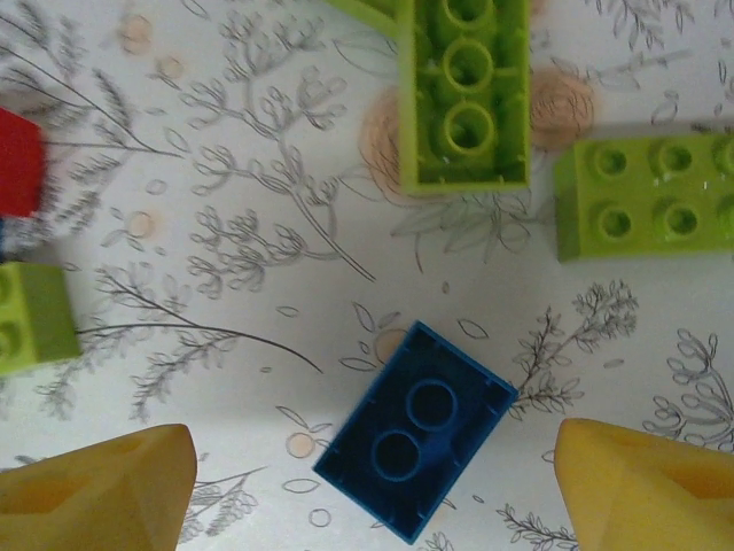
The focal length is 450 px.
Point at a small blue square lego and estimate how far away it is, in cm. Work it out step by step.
Location: (424, 418)
Opposite edges: (362, 506), (467, 357)
Apparent size = √((467 - 362)² + (506 - 357)²) = 182 px
Physical size ≈ 4.7 cm
Depth = focal length · physical size / apparent size = 450 · 4.7 / 182 = 11.6 cm
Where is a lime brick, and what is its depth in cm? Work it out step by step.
Location: (37, 321)
Opposite edges: (18, 263), (40, 361)
Apparent size = √((40 - 18)² + (361 - 263)²) = 100 px
Physical size ≈ 3.0 cm
Depth = focal length · physical size / apparent size = 450 · 3.0 / 100 = 13.5 cm
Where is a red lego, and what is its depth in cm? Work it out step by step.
Location: (21, 146)
Opposite edges: (22, 118), (22, 216)
Apparent size = 216 - 118 = 98 px
Physical size ≈ 3.1 cm
Depth = focal length · physical size / apparent size = 450 · 3.1 / 98 = 14.2 cm
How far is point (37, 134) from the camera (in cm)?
14.9
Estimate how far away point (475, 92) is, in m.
0.118
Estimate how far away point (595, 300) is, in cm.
13.4
